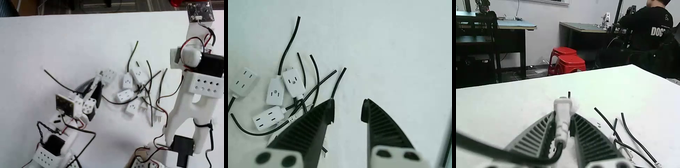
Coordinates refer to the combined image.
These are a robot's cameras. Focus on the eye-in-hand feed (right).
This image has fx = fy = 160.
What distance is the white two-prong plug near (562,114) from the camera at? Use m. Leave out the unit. 0.121
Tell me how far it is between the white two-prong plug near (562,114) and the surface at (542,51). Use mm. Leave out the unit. 2289
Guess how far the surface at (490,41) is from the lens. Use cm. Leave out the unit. 113.4
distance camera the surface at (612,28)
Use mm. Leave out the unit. 2140
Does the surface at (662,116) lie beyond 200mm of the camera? yep
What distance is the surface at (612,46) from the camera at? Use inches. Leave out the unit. 87.6
